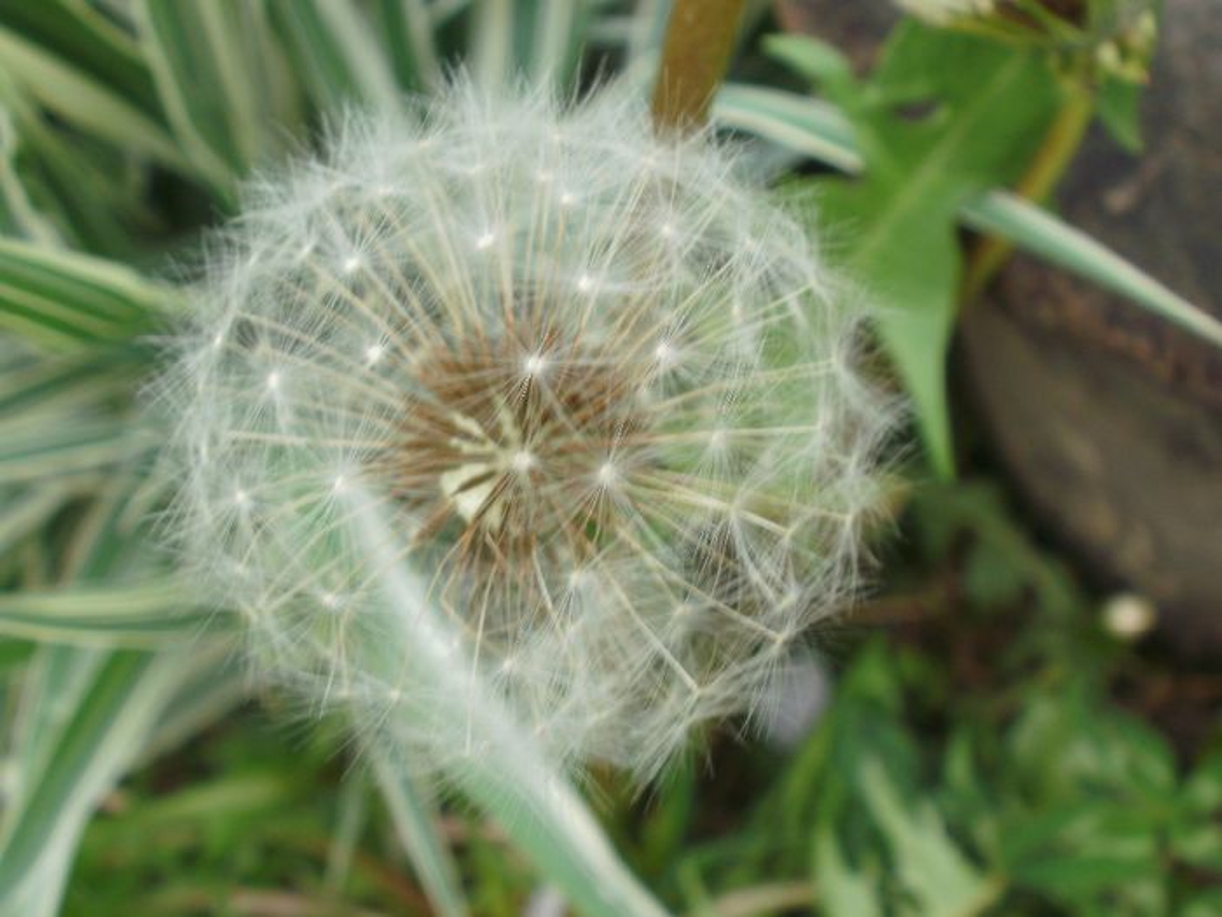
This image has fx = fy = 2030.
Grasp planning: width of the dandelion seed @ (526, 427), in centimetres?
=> 5.0 centimetres.
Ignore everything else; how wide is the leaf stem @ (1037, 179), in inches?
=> 0.1 inches.
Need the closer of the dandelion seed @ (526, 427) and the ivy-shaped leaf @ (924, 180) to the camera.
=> The dandelion seed.
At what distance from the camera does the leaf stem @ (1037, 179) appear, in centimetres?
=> 17.7 centimetres.
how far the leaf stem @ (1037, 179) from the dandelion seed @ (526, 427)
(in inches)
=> 2.3 inches.
